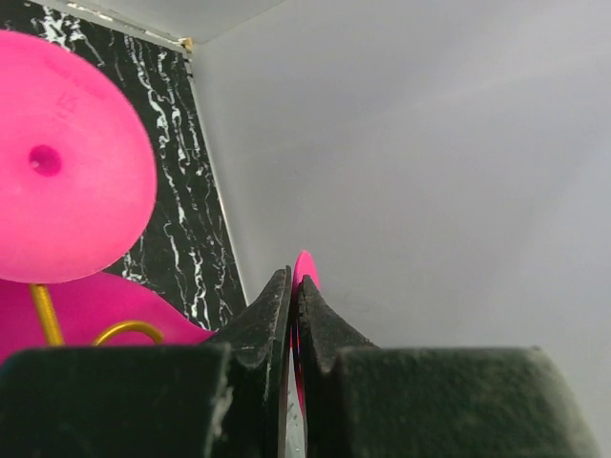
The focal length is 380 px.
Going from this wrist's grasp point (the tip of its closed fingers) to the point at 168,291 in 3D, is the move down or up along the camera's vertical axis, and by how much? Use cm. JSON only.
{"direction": "down", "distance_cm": 7.3}

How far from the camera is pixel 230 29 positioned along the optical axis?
2.358ft

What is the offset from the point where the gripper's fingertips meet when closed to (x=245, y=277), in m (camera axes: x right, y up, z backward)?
(-0.106, -0.074, -0.617)

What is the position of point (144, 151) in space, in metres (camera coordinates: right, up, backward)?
(-0.059, 0.031, -0.142)

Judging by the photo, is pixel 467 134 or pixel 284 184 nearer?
pixel 467 134

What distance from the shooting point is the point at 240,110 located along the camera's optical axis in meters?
0.73

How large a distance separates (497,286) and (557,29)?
36.7cm

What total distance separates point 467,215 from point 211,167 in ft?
1.52

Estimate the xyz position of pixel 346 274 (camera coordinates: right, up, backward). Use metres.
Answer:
(0.087, -0.078, -0.688)

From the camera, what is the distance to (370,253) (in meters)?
0.66

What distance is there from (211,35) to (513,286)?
704 millimetres

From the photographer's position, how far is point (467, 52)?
21.43 inches

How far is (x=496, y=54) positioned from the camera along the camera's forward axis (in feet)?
1.73

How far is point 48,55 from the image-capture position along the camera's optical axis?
4.61 inches

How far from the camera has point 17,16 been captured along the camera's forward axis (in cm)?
44.3

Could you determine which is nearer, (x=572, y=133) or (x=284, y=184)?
(x=572, y=133)

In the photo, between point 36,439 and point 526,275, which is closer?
point 36,439

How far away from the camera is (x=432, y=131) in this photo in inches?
22.84

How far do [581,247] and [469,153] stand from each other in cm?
20.3

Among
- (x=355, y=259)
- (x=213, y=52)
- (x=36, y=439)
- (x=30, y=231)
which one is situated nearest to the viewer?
(x=36, y=439)

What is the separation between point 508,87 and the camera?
0.53m

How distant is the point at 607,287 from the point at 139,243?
0.67 meters

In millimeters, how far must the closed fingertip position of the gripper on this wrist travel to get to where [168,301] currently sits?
475

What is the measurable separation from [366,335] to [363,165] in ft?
1.02

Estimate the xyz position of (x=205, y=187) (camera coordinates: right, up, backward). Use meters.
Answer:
(-0.172, 0.082, -0.694)

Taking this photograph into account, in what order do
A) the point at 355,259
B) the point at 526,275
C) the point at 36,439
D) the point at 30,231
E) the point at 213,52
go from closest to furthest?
the point at 36,439 < the point at 30,231 < the point at 526,275 < the point at 355,259 < the point at 213,52

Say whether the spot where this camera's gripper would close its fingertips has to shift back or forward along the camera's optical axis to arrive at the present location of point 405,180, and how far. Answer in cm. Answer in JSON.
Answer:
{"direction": "forward", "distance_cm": 46.2}
